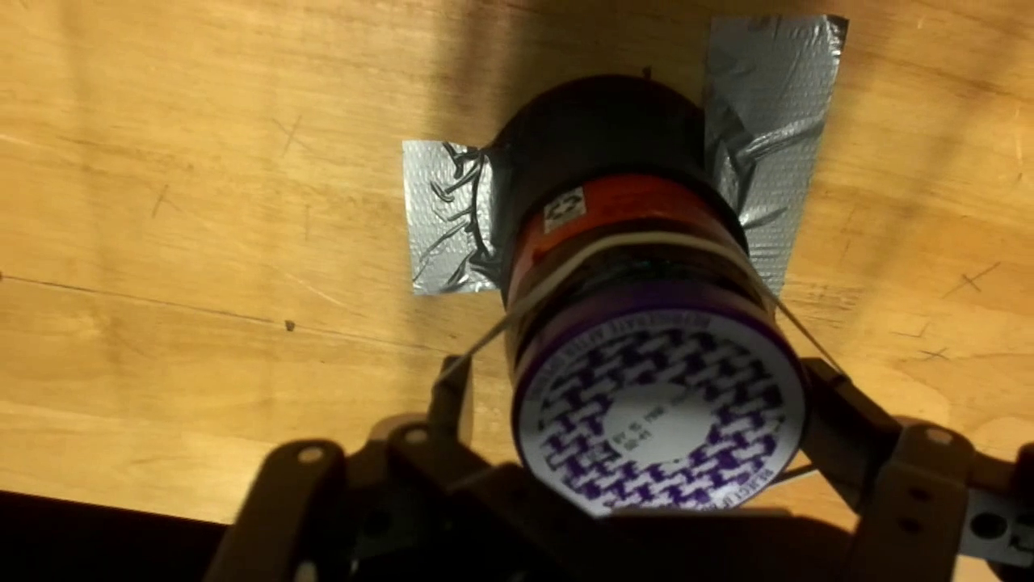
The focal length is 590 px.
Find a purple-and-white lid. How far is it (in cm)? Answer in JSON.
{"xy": [658, 409], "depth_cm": 12.9}
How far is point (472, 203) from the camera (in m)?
0.249
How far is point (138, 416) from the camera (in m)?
0.313
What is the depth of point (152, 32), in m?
0.221
